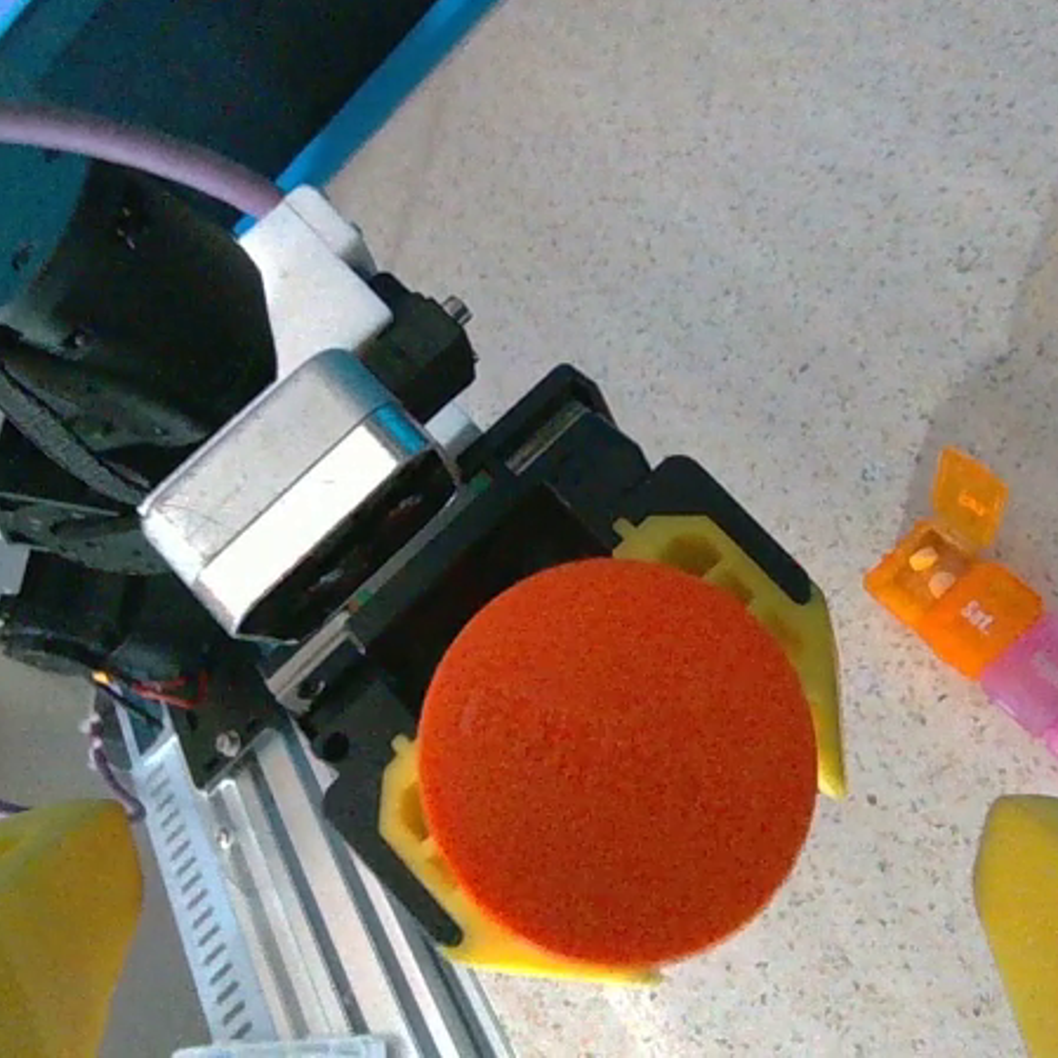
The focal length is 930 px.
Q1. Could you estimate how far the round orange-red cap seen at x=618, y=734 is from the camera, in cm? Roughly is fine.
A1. 11 centimeters

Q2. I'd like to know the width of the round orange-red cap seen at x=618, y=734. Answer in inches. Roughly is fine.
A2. 2 inches

